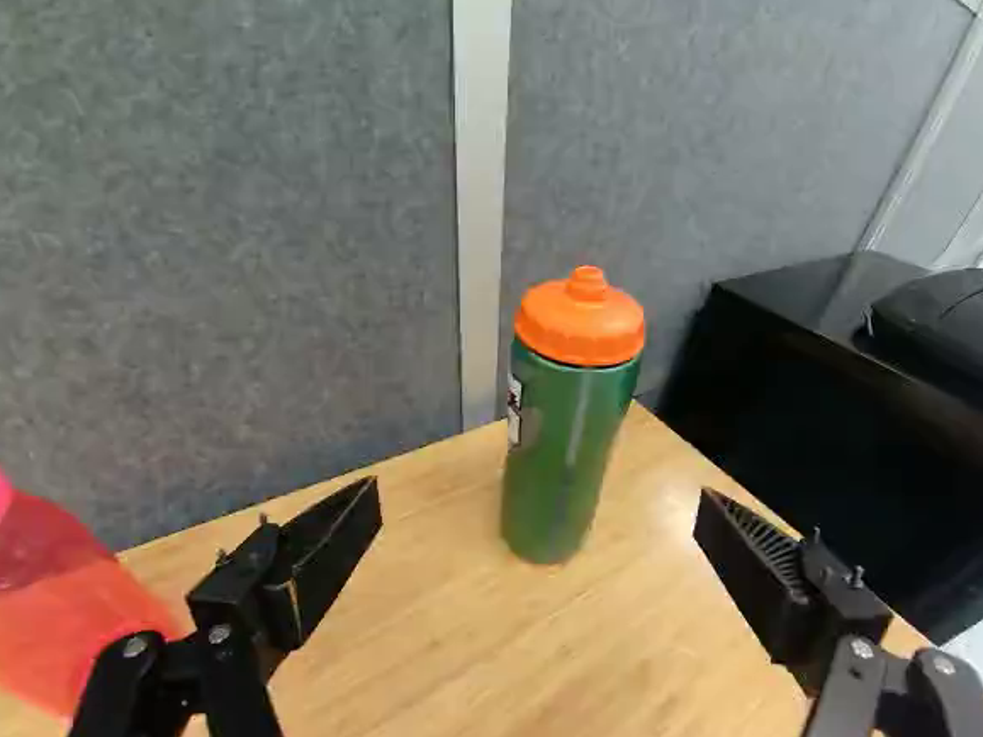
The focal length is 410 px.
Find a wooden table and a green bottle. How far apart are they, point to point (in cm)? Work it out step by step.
Wooden table: pixel (488, 676), depth ≈ 25.3 cm
Green bottle: pixel (566, 447), depth ≈ 23.4 cm
Offset in the image plane ≈ 15.3 cm
Depth offset = 25.3 - 23.4 = 1.9 cm
Total distance = sqrt(offset in the image plane^2 + depth offset^2) = sqrt(15.3^2 + 1.9^2) = 15.4 cm
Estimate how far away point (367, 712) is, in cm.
23.3
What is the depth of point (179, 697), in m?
0.101
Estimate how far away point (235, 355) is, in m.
0.287
